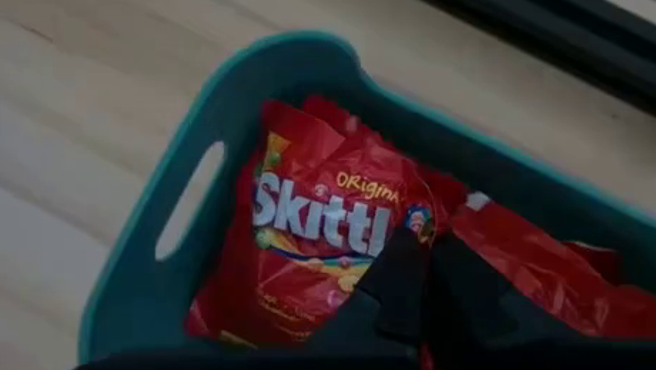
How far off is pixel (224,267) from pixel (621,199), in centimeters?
13.5 centimeters.

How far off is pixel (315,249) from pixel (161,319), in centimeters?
4.8 centimeters.

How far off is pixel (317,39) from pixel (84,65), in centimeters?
11.0 centimeters.

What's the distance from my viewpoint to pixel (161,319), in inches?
5.0 inches.

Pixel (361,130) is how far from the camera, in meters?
0.120 meters.

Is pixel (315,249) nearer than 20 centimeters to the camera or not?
Yes.

